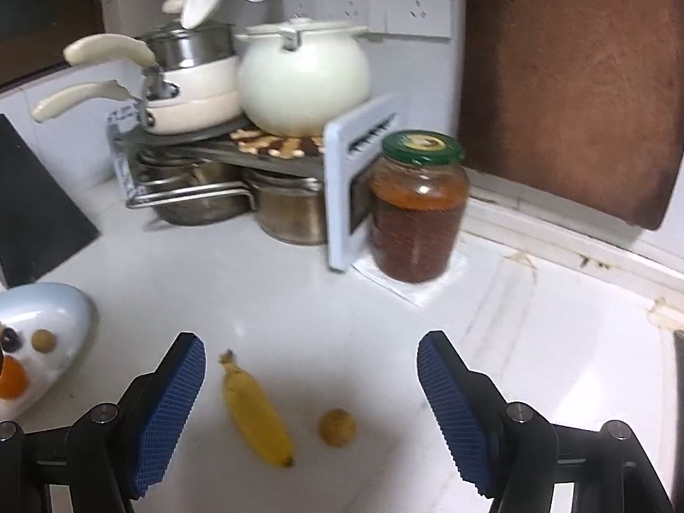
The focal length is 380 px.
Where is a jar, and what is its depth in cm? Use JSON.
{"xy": [418, 182], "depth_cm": 33.2}
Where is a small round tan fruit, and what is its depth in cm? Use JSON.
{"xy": [336, 426], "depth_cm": 24.0}
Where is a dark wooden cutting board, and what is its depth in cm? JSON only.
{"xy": [583, 28], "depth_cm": 25.1}
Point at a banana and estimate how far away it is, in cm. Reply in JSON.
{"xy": [259, 421], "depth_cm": 24.4}
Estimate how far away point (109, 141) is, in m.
0.511
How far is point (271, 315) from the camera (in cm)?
36.9
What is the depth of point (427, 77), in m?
0.418
